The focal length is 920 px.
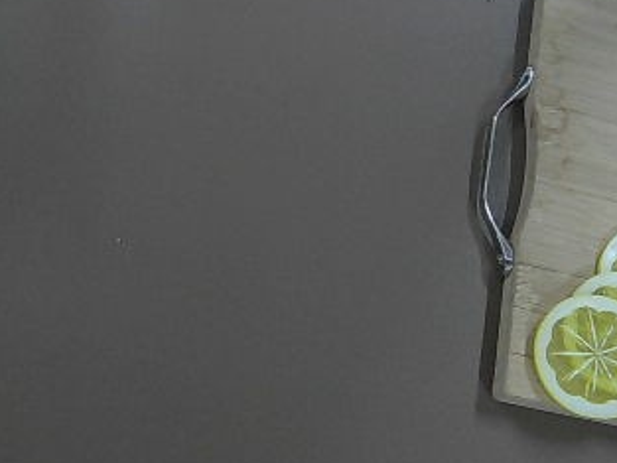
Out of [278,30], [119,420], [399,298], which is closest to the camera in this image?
[119,420]

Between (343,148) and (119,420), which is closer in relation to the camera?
(119,420)

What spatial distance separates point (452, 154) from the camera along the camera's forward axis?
1.539ft

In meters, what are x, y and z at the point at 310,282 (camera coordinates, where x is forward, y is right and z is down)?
(0.436, 0.001, 0.024)

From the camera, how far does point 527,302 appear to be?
17.01 inches

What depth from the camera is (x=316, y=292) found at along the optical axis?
0.435m

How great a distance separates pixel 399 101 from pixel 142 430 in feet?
0.671

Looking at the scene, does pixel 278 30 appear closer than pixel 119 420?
No

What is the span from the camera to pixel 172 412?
1.341 ft

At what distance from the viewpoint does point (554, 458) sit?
42.8 cm

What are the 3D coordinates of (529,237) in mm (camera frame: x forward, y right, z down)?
(443, 108, 3)

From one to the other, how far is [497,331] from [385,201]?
0.085m

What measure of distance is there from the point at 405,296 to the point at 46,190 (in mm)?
173

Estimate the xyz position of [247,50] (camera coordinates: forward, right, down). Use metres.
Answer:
(0.469, -0.031, -0.092)

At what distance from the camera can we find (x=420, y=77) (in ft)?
1.575

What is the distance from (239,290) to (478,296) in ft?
0.381

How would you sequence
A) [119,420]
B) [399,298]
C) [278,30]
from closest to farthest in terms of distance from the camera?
[119,420]
[399,298]
[278,30]

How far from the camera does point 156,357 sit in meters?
0.415

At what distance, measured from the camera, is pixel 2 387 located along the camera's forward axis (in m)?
0.402

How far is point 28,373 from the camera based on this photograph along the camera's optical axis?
0.405 metres

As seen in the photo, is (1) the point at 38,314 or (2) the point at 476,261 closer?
(1) the point at 38,314

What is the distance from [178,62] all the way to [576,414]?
0.840 ft

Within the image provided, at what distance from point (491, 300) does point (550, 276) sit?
31 mm
